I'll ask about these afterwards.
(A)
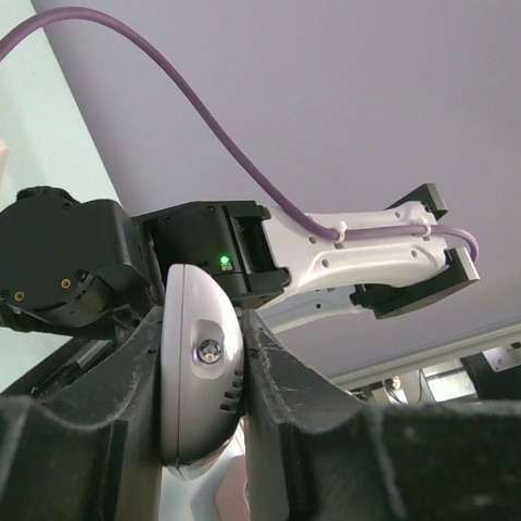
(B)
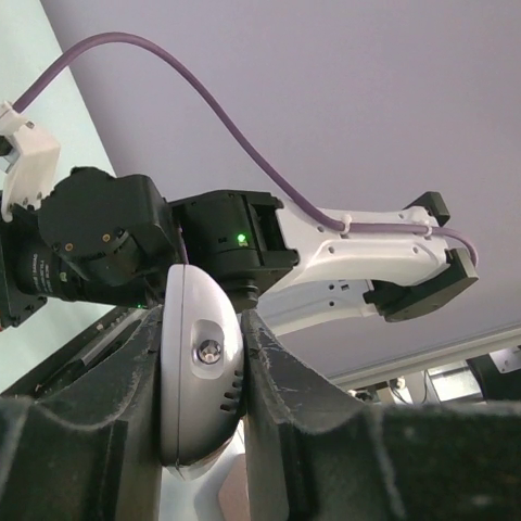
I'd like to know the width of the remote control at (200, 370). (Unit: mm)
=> 18 mm
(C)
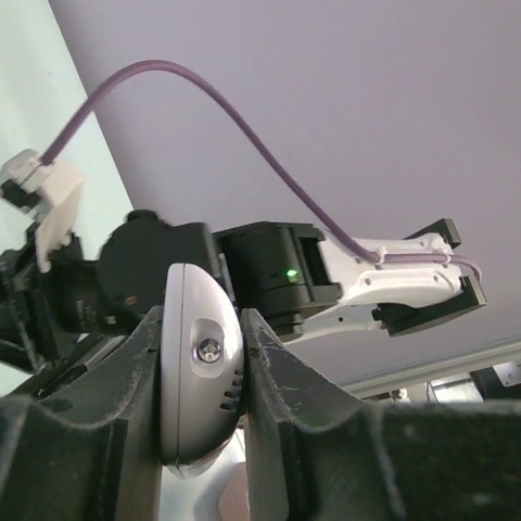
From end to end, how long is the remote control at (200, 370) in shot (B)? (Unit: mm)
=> 44 mm
